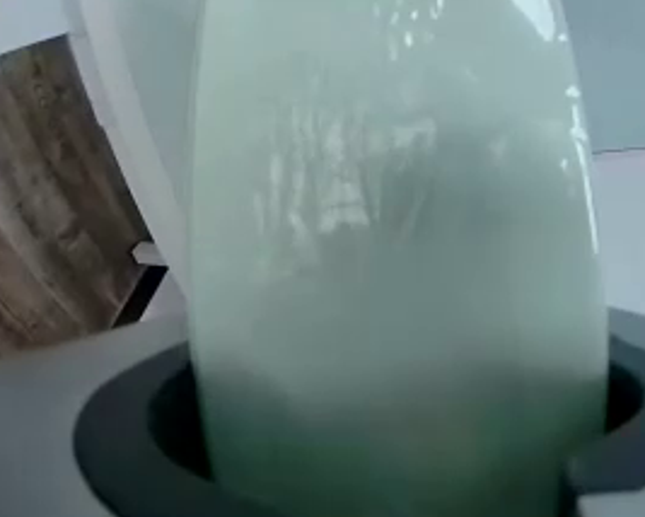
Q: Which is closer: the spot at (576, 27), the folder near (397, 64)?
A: folder near (397, 64)
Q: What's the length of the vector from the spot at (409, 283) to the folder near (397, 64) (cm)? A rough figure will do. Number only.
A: 4
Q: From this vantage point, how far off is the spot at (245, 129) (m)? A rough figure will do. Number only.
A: 0.06
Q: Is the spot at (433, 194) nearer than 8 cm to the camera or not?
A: Yes
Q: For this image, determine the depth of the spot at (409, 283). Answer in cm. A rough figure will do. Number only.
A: 7
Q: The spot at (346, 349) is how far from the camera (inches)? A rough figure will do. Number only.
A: 3
